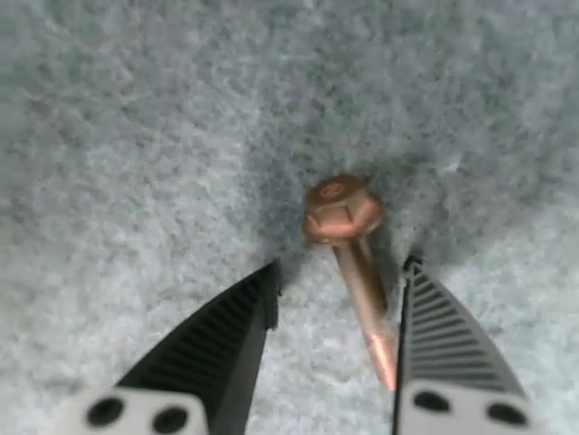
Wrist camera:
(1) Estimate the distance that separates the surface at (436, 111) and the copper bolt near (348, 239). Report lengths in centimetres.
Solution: They're about 4.0 centimetres apart.
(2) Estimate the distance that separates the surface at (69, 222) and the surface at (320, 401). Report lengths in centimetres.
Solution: They're about 9.6 centimetres apart.
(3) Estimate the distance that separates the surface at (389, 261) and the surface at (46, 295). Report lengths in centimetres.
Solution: They're about 9.8 centimetres apart.
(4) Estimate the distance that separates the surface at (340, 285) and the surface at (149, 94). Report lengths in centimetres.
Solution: They're about 7.4 centimetres apart.
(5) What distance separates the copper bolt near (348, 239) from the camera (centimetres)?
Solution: I'd estimate 10.2 centimetres.
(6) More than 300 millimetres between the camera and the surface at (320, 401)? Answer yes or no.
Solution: no
